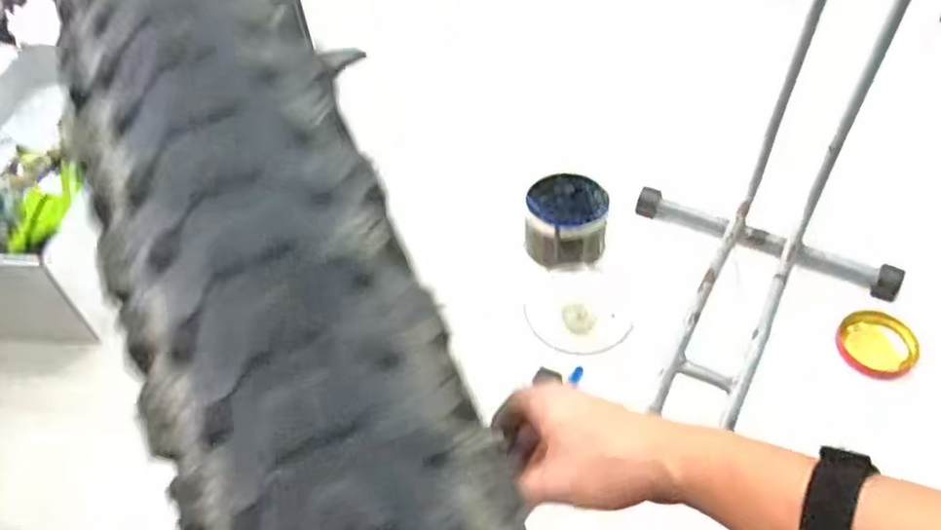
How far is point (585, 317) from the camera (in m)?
1.00
